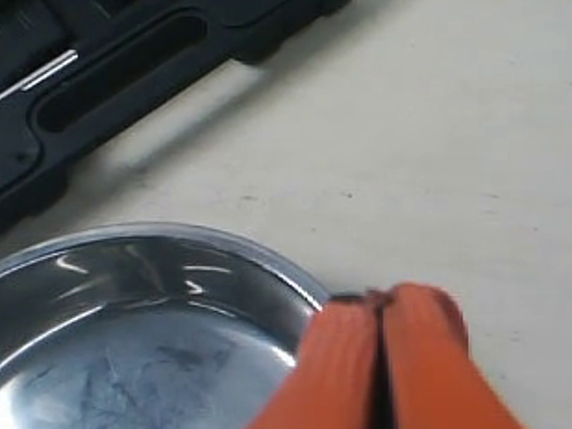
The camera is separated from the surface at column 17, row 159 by 44 cm.
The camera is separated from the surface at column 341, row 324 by 11 cm.
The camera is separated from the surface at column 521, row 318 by 38 cm.
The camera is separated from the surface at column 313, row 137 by 46 cm.
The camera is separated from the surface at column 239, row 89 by 48 cm.
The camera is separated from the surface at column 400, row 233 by 42 cm.
